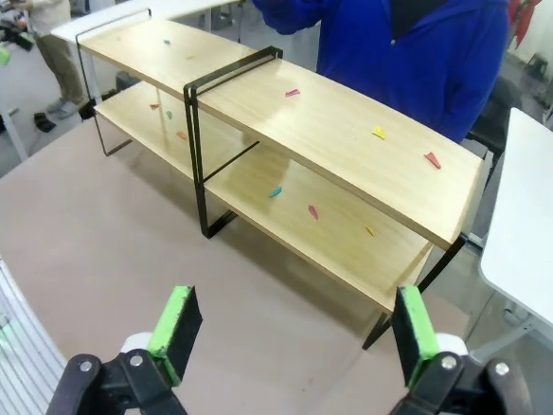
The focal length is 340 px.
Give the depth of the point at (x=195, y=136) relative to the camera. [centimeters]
51.9cm
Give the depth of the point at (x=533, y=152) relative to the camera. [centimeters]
112.7cm
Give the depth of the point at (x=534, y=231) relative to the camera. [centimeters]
83.1cm
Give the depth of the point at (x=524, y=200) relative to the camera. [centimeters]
92.0cm
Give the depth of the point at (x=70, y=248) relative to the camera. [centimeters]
67.2cm
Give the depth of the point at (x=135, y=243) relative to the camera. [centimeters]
70.2cm
